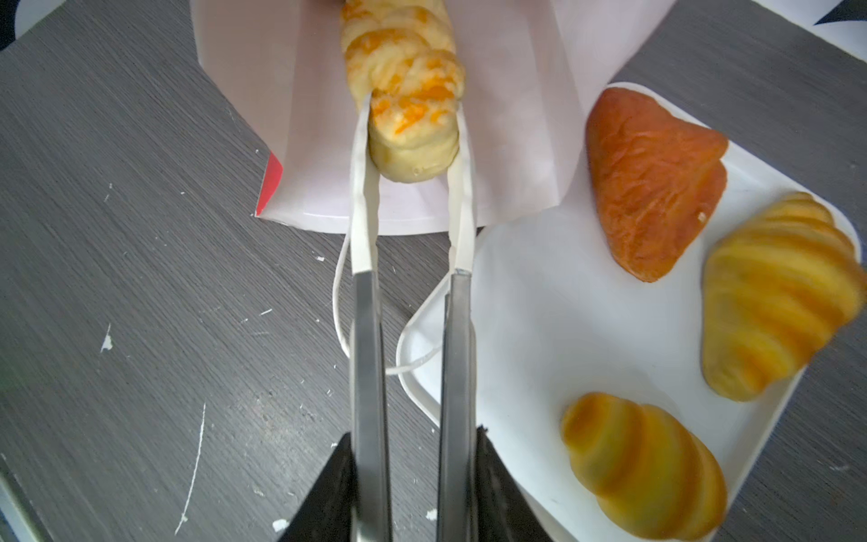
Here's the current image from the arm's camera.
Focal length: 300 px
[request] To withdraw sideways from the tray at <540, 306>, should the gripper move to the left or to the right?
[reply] left
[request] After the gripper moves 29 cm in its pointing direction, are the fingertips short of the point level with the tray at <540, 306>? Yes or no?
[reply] no
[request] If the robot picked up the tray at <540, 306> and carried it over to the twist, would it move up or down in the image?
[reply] up
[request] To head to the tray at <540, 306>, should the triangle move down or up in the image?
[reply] down
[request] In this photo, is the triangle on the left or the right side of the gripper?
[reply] right
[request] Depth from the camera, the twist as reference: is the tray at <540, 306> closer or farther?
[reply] farther
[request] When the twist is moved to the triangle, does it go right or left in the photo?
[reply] right
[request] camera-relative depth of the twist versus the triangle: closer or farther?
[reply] closer
